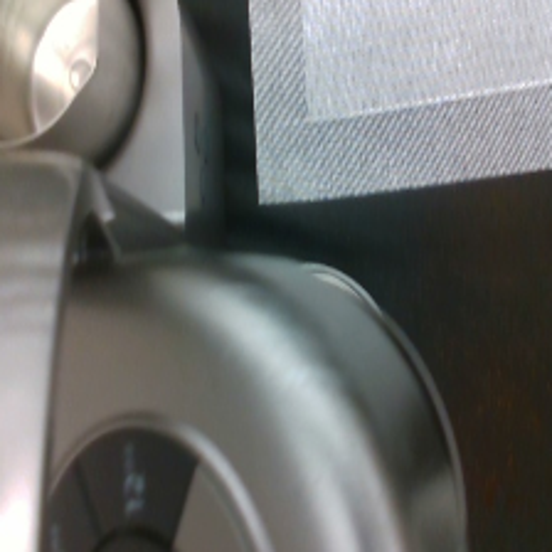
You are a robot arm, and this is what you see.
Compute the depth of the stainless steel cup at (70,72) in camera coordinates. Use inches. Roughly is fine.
around 15 inches

